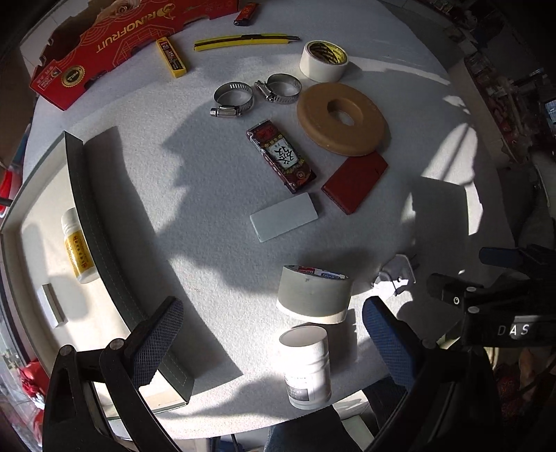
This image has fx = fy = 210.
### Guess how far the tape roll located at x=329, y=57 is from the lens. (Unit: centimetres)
approximately 17.2cm

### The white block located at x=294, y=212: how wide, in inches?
approximately 0.9in

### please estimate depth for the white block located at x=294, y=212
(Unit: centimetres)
approximately 17.7cm

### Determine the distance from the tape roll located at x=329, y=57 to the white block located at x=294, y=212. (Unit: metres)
approximately 0.188m

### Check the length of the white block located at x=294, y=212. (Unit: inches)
approximately 2.1in

